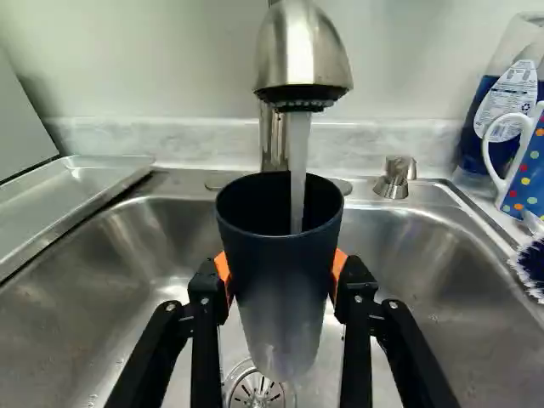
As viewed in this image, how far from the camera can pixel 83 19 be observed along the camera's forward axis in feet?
1.093

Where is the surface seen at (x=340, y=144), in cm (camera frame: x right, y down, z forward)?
(11.5, -13.1, 38.4)

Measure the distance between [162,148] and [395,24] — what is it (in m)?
0.467

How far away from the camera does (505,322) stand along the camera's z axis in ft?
0.664

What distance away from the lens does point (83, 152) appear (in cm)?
45.4

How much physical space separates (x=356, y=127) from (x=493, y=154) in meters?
0.208

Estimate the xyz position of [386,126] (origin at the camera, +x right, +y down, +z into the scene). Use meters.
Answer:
(0.191, -0.157, 0.360)

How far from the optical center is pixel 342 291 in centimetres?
12.5

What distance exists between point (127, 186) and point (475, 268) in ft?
1.724

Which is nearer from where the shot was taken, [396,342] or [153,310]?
[396,342]

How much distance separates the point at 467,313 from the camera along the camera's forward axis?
0.249 m

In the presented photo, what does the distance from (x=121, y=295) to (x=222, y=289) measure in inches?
12.61

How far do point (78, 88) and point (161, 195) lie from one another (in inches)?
12.32

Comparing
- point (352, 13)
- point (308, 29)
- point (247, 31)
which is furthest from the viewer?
point (247, 31)

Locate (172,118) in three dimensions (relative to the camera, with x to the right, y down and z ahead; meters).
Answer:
(-0.215, -0.192, 0.405)

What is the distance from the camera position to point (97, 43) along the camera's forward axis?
0.353 meters

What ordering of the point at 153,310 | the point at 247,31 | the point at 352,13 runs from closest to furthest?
the point at 352,13
the point at 247,31
the point at 153,310

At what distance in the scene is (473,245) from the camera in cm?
25.0

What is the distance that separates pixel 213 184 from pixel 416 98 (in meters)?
0.387

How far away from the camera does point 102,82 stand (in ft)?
1.284

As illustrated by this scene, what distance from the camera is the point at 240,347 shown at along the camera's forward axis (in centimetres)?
34.9

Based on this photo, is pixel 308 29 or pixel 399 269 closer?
pixel 308 29

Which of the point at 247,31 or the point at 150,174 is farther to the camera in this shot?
the point at 150,174
